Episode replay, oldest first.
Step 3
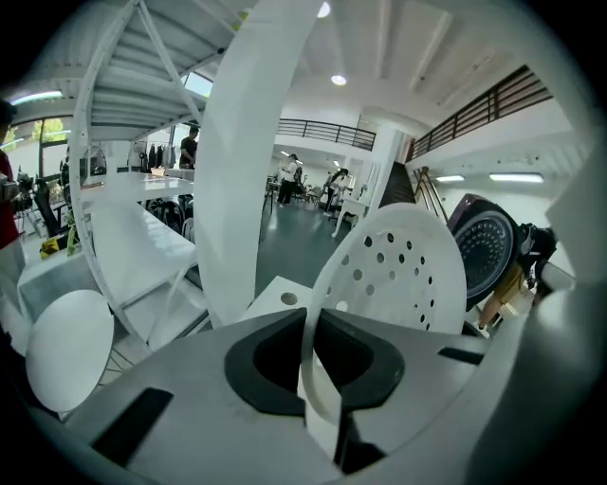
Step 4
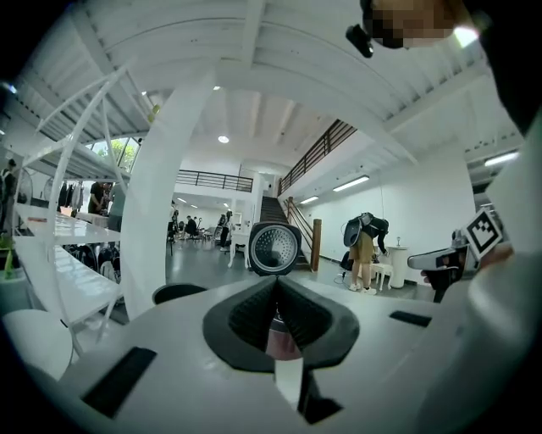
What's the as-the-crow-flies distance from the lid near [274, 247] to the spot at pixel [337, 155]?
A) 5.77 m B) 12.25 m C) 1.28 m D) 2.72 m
D
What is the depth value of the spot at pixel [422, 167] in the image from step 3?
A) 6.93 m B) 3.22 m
B
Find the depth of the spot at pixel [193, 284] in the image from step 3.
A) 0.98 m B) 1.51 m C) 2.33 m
A
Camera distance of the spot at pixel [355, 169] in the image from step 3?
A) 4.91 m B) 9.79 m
A
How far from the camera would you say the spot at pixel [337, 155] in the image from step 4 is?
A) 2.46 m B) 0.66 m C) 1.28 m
A
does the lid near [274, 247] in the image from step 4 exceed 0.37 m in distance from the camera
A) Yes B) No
A
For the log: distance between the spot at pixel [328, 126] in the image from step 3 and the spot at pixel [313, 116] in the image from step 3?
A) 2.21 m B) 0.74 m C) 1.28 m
B
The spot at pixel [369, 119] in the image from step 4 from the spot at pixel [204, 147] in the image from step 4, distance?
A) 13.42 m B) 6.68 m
B
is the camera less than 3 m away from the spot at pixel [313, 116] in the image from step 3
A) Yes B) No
B
